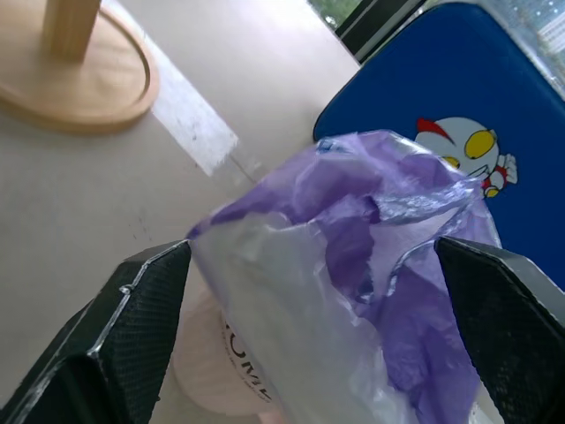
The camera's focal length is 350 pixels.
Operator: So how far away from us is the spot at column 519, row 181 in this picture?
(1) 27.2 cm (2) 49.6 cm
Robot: 1
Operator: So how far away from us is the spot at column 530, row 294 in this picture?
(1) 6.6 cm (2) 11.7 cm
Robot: 1
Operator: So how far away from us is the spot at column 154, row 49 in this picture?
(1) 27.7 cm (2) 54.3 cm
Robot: 1
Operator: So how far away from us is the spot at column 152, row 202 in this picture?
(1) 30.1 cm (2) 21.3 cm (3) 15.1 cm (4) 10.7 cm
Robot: 2
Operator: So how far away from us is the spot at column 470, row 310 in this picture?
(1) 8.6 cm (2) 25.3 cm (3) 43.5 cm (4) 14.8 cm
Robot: 1
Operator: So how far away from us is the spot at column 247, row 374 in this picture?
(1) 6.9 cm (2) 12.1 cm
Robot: 2
